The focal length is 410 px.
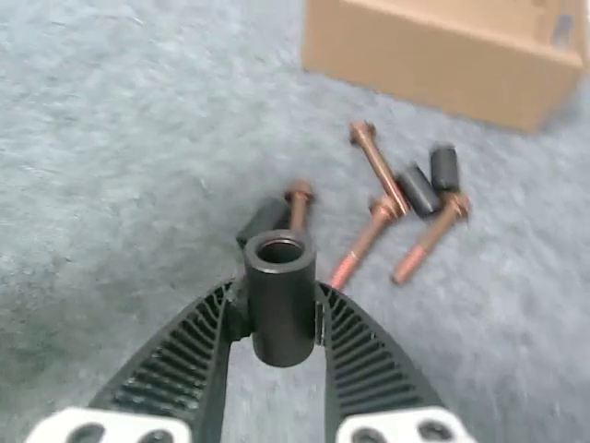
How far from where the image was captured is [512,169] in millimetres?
302

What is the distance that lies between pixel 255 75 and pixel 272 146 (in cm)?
7.2

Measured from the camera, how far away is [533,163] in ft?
1.003

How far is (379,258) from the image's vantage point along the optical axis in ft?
0.857

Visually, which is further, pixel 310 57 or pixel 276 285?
pixel 310 57

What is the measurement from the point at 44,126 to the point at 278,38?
193mm

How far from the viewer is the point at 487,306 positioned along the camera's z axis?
0.251m

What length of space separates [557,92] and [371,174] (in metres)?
0.130

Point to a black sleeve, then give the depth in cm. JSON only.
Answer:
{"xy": [279, 297], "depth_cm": 11.2}

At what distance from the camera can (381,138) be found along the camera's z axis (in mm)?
308

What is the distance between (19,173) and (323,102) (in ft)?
0.706

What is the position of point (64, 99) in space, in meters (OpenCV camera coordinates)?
(-0.176, -0.090, 0.306)

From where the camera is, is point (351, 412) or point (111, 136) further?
point (111, 136)

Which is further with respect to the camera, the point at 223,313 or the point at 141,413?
the point at 223,313

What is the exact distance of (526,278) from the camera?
0.262 meters

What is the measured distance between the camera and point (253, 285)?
113 mm

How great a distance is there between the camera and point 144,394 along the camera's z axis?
3.24 inches

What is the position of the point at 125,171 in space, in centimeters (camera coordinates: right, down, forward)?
(-11.9, -3.4, 28.0)
